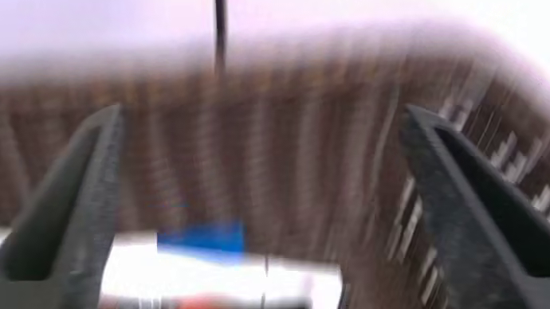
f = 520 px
In this picture, how far from the camera is the spot at pixel (x=22, y=21)? around 17.3 cm
What's the distance from my viewpoint to the spot at pixel (x=318, y=187)? around 24.5 cm
What's the distance from my viewpoint to the spot at pixel (x=155, y=51)? around 19.3 cm
For the spot at pixel (x=381, y=99) and the spot at pixel (x=252, y=221), which is farther from the camera? the spot at pixel (x=252, y=221)
Checking: how far is the spot at pixel (x=159, y=174) from my camera right now? around 21.6 cm
need distance the spot at pixel (x=22, y=21) to the spot at pixel (x=381, y=99) around 14.1 cm
